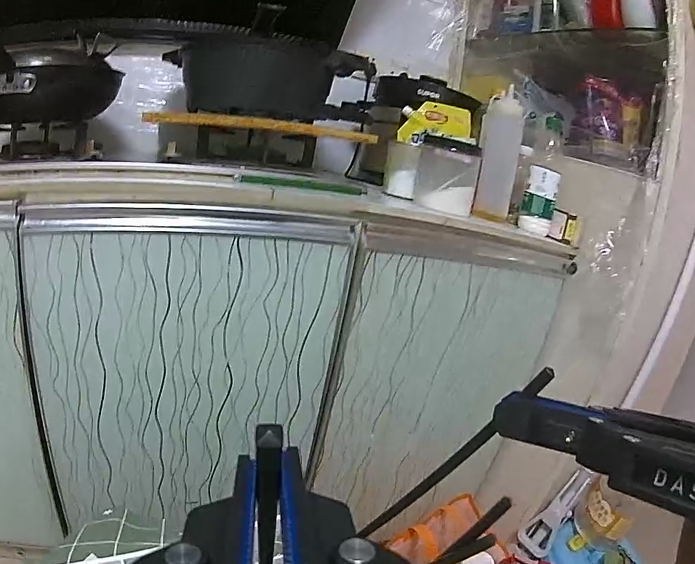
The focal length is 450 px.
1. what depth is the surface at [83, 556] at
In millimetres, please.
319 millimetres
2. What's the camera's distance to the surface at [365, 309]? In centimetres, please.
64.1 centimetres
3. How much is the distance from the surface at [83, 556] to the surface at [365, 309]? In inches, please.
18.9 inches
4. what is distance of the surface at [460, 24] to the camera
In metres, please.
1.119 metres
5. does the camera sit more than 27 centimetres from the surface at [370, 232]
Yes
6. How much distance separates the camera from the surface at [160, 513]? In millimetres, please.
661 millimetres
